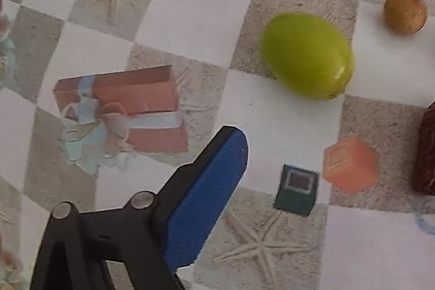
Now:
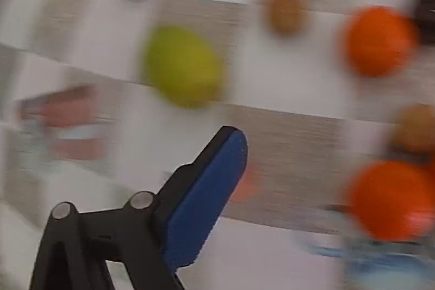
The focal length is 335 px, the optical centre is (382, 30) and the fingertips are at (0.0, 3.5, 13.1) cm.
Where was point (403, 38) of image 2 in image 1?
out of view
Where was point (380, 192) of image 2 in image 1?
out of view
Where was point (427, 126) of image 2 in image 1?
out of view
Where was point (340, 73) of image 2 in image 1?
out of view
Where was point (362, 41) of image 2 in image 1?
out of view
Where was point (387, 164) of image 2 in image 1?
out of view
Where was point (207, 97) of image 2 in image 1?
[341, 89]
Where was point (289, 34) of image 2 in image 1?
[404, 33]
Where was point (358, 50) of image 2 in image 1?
out of view
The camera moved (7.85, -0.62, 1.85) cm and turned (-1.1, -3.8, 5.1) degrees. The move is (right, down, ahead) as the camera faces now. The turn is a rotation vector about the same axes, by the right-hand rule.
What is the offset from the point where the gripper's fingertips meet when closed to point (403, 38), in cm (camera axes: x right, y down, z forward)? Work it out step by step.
Match in image 1: out of view, so can't triangulate
Depth by eye ≈ 16.5 cm
Right of the camera = (x - centre x) * depth / focal length = (403 - 382) * 16.5 / 335 = 1.0 cm
Down from the camera = (y - centre y) * depth / focal length = (38 - 30) * 16.5 / 335 = 0.4 cm
From the fingertips = (right, down, depth) - fingertips = (1.0, 0.4, 16.5) - (0.0, 3.5, 13.1) = (1.0, -3.1, 3.4) cm
If I closed now, would that point be between the fingertips? no
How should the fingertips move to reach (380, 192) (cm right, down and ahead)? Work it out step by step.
Match in image 1: out of view, so can't triangulate
Depth by eye ≈ 12.7 cm
Right of the camera ≈ -0.1 cm
Down from the camera ≈ 6.7 cm
From the fingertips = (right, down, depth) - fingertips = (-0.1, 6.7, 12.7) - (0.0, 3.5, 13.1) = (-0.1, 3.2, -0.4) cm
If I closed now, would that point be between the fingertips? no
